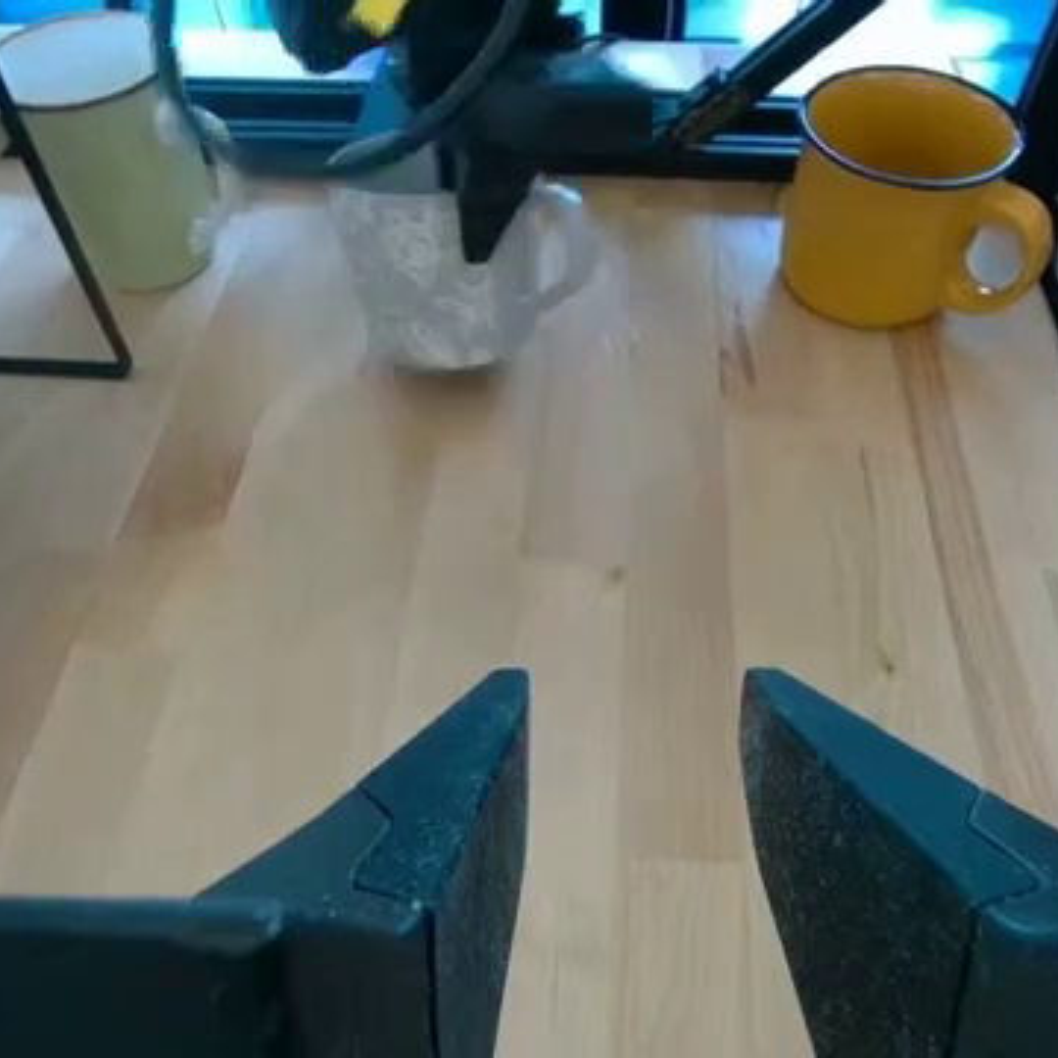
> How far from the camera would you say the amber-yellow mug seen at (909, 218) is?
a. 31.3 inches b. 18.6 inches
b
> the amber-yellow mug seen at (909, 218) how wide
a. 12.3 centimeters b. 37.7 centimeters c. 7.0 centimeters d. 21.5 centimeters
a
